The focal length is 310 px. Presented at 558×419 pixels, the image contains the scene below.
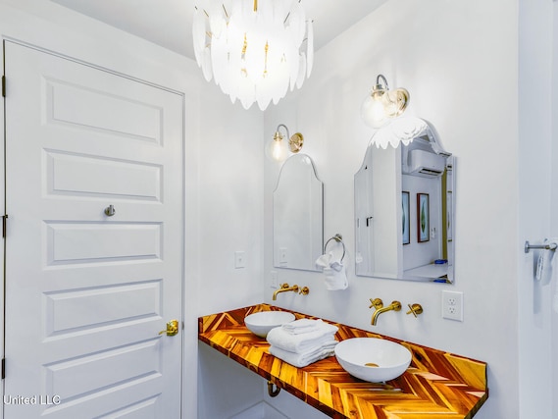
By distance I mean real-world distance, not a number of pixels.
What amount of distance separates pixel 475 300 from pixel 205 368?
5.08ft

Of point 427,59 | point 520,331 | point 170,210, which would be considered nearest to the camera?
point 520,331

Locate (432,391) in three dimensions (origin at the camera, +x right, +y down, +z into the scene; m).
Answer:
(0.58, 0.68, 1.14)

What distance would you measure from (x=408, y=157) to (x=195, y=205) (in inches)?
47.7

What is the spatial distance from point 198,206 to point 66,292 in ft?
2.53

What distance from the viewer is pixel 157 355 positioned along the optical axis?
67.6 inches

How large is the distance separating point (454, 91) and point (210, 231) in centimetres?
148

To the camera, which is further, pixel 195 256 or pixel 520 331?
pixel 195 256

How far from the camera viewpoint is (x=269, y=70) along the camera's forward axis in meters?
1.16

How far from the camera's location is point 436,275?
1280 mm

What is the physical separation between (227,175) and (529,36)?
1633 mm

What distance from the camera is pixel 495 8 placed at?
1133mm

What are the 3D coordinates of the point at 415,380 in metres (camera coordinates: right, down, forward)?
(0.55, 0.69, 1.22)

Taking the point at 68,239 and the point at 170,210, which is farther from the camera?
the point at 170,210

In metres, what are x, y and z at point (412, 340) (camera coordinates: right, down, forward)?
(0.60, 0.58, 1.36)

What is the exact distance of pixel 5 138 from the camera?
131 centimetres

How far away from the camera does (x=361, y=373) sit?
3.78ft

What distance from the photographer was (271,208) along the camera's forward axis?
214 centimetres

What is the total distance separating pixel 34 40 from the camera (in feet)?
4.52

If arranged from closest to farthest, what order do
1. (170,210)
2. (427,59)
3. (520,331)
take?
(520,331)
(427,59)
(170,210)

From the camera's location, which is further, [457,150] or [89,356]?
[89,356]

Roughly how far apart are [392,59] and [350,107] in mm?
300

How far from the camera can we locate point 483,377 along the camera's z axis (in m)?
1.11
